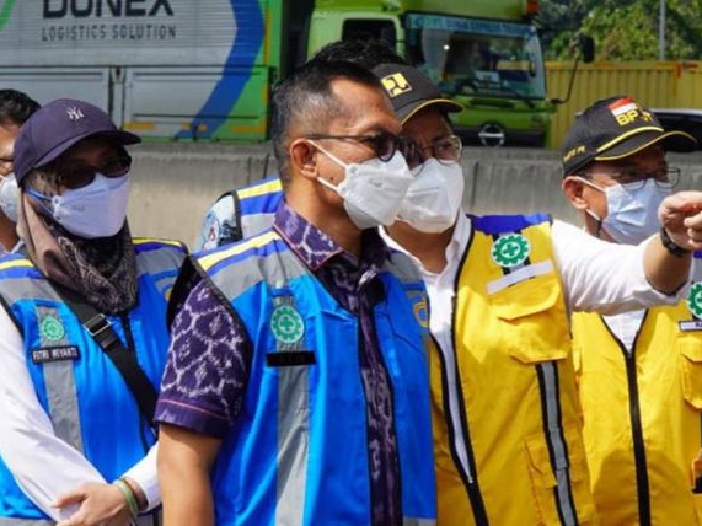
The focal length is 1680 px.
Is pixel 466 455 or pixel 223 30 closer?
pixel 466 455

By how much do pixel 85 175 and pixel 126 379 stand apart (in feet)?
1.65

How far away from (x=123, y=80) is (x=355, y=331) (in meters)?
23.0

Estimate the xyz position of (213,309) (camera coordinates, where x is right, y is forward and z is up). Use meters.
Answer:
(-0.24, 2.89, -0.08)

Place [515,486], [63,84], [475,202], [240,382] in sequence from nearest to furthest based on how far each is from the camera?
[240,382], [515,486], [475,202], [63,84]

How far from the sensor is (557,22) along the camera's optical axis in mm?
51973

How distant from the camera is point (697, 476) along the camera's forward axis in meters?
3.85

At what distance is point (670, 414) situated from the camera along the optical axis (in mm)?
3839

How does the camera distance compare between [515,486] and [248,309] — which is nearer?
[248,309]

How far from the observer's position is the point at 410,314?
3100 mm

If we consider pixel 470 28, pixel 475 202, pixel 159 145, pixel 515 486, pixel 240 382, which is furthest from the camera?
pixel 470 28

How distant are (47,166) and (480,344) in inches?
40.6

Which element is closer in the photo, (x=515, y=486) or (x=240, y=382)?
(x=240, y=382)

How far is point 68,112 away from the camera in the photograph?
3.63 metres

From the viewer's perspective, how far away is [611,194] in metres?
4.03

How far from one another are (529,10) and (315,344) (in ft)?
67.6

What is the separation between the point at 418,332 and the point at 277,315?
1.09 feet

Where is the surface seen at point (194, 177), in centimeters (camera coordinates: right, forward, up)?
(-126, 1357, 69)

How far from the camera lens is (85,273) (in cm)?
359

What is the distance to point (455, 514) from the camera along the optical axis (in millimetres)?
3413

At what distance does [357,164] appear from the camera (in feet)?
9.95

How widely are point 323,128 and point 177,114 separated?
72.0 ft

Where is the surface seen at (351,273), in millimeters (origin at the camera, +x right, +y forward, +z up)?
(0, 3022, -19)
